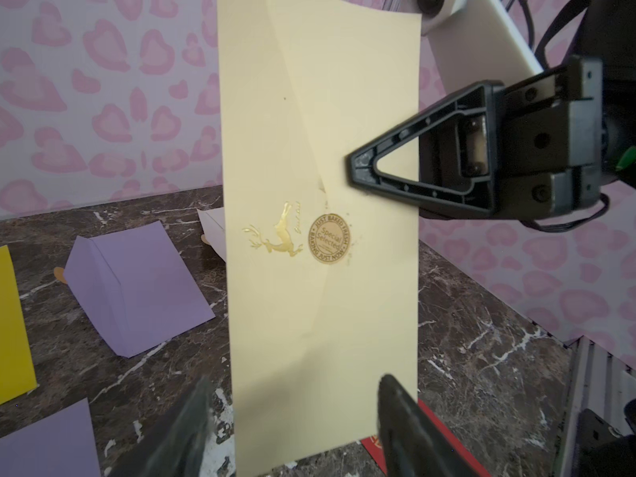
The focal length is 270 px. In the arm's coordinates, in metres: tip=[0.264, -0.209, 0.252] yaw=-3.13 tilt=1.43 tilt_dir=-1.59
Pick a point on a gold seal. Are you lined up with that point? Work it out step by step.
Gold seal: pixel (327, 237)
Going straight down, the gripper lands at: (259, 455)
Error right in the image ≈ 0.011 m
Error up in the image ≈ 0.060 m
Image right, in the arm's axes = (cos(yaw), sin(yaw)) = (cos(-3.13), sin(-3.13)) = (-1.000, -0.012)
Image up, in the arm's axes = (-sin(yaw), cos(yaw)) = (0.012, -1.000)
Move = error right · image right + error up · image up = 0.011 · (-1.000, -0.012) + 0.060 · (0.012, -1.000) = (-0.010, -0.060) m
Target = tip + move = (0.264, -0.209) + (-0.010, -0.060) = (0.254, -0.269) m
Length of the move = √((-0.010)² + (-0.060)²) = 0.061 m
Lined up (within 0.02 m)? 0.061 ≥ 0.02, so no
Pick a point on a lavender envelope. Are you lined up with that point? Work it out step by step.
Lavender envelope: pixel (133, 287)
Going straight down, the gripper lands at: (259, 455)
Error right in the image ≈ -0.171 m
Error up in the image ≈ 0.224 m
Image right, in the arm's axes = (cos(yaw), sin(yaw)) = (cos(-3.13), sin(-3.13)) = (-1.000, -0.012)
Image up, in the arm's axes = (-sin(yaw), cos(yaw)) = (0.012, -1.000)
Move = error right · image right + error up · image up = -0.171 · (-1.000, -0.012) + 0.224 · (0.012, -1.000) = (0.174, -0.222) m
Target = tip + move = (0.264, -0.209) + (0.174, -0.222) = (0.438, -0.431) m
Length of the move = √(0.174² + (-0.222)²) = 0.282 m
Lined up (within 0.02 m)? 0.282 ≥ 0.02, so no
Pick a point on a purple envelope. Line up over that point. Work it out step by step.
Purple envelope: pixel (49, 449)
Going straight down, the gripper lands at: (259, 455)
Error right in the image ≈ -0.161 m
Error up in the image ≈ 0.045 m
Image right, in the arm's axes = (cos(yaw), sin(yaw)) = (cos(-3.13), sin(-3.13)) = (-1.000, -0.012)
Image up, in the arm's axes = (-sin(yaw), cos(yaw)) = (0.012, -1.000)
Move = error right · image right + error up · image up = -0.161 · (-1.000, -0.012) + 0.045 · (0.012, -1.000) = (0.162, -0.043) m
Target = tip + move = (0.264, -0.209) + (0.162, -0.043) = (0.426, -0.252) m
Length of the move = √(0.162² + (-0.043)²) = 0.168 m
Lined up before the move (within 0.02 m)? 0.168 ≥ 0.02, so no
